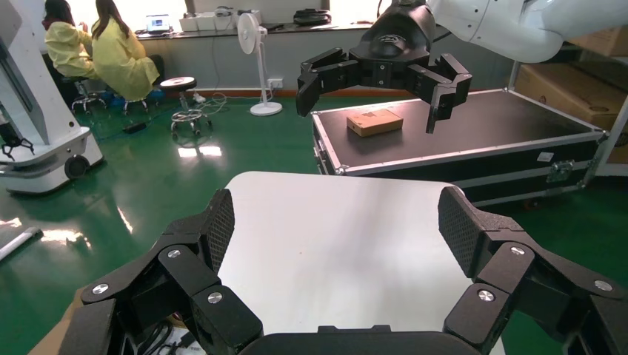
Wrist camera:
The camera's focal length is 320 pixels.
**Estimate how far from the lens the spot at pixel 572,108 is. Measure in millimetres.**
About 1944mm from the camera.

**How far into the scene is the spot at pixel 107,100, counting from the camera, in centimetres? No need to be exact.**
404cm, roughly.

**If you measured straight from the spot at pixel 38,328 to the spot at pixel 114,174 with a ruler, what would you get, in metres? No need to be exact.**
Best guess: 1.36m.

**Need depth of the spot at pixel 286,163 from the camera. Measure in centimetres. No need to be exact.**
279cm or so.

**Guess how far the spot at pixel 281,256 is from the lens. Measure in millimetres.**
I'd say 625mm.

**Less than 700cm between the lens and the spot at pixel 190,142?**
Yes

